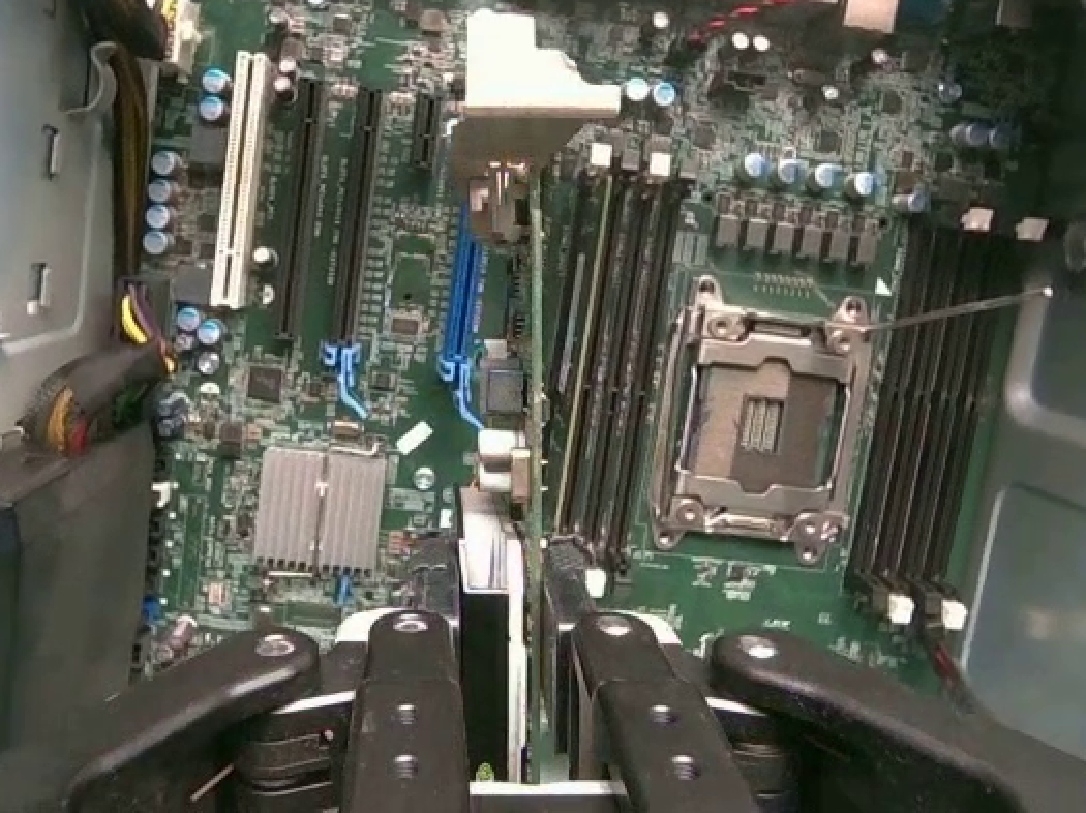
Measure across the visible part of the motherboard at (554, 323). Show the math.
Physical size ≈ 31.0 cm
Endpoints: (167, 307), (1006, 342)
Size in the image = √((1006 − 167)² + (342 − 307)²) = 840 px
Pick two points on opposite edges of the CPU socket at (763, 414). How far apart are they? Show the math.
Physical size ≈ 8.4 cm
Endpoints: (748, 537), (776, 313)
Size in the image = √((776 − 748)² + (537 − 313)²) = 226 px
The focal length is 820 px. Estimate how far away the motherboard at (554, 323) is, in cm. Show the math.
Depth = focal length × physical size / size in the image = 820 × 31.0 / 840 = 30.3 cm
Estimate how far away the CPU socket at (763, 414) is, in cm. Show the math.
Depth = focal length × physical size / size in the image = 820 × 8.4 / 226 = 30.5 cm
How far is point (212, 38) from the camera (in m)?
0.280
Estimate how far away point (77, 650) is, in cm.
22.1
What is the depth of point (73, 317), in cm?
25.5
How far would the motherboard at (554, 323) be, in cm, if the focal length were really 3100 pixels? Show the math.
Depth = focal length × physical size / size in the image = 3100 × 31.0 / 840 = 114.4 cm
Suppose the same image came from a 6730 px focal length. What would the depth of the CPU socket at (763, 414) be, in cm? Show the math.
Depth = focal length × physical size / size in the image = 6730 × 8.4 / 226 = 250.1 cm
